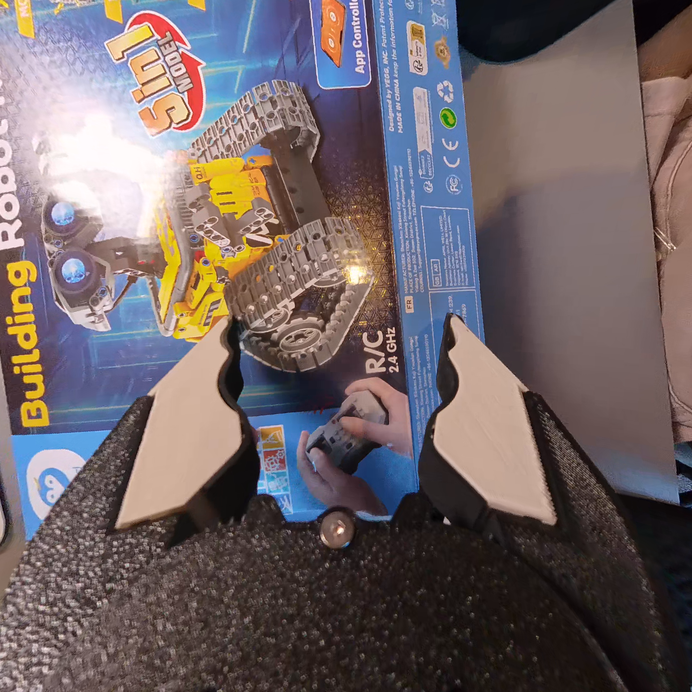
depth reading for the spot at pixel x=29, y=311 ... 15 centimeters.
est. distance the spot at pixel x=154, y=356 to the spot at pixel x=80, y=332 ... 4 centimeters.
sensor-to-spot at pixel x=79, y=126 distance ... 14 centimeters.
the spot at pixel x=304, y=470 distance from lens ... 15 centimeters.
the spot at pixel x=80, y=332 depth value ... 15 centimeters.
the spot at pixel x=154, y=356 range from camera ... 15 centimeters.
